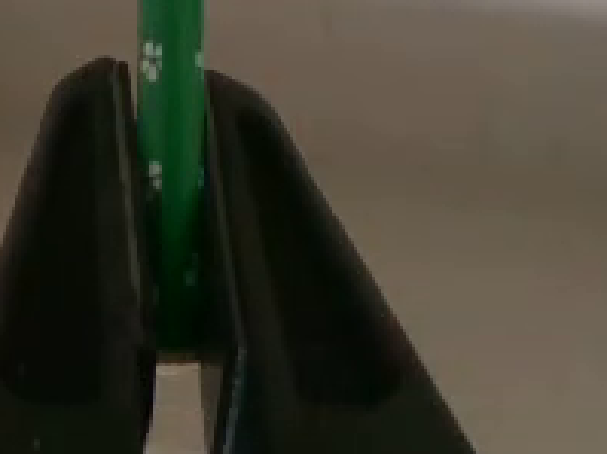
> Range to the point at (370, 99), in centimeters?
31.5cm
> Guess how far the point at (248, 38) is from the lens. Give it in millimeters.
301mm
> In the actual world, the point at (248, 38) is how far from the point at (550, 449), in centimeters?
14.0cm
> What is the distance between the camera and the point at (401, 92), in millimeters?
315mm
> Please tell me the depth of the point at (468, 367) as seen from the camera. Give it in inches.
10.2in
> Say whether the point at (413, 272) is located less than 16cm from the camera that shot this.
no
